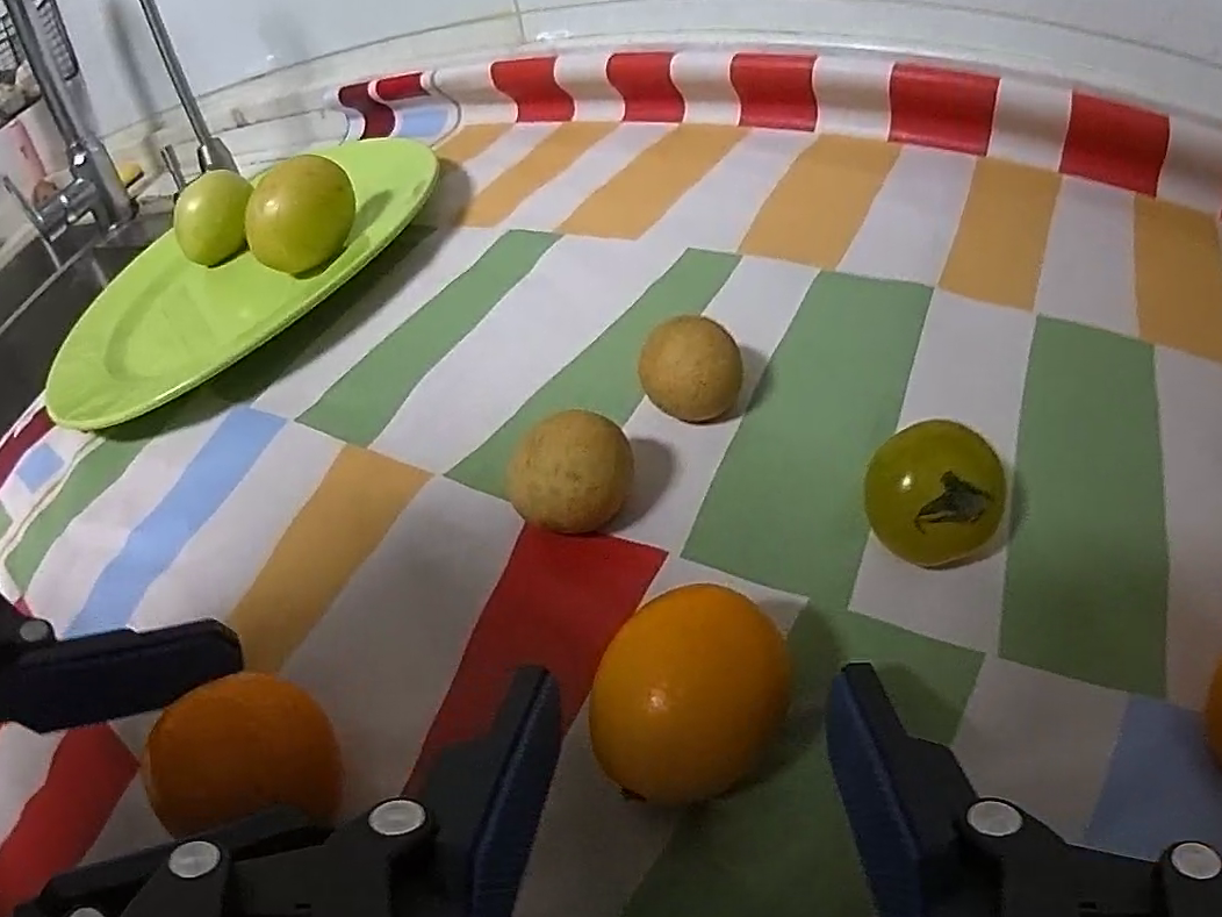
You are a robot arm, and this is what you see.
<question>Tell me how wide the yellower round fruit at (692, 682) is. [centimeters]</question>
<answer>It measures about 3.0 cm.</answer>
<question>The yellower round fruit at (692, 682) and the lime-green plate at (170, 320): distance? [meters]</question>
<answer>That's roughly 0.323 m.</answer>
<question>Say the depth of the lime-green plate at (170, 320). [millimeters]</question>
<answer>272 mm or so.</answer>
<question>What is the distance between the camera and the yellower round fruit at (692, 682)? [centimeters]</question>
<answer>Estimated at 10.6 cm.</answer>
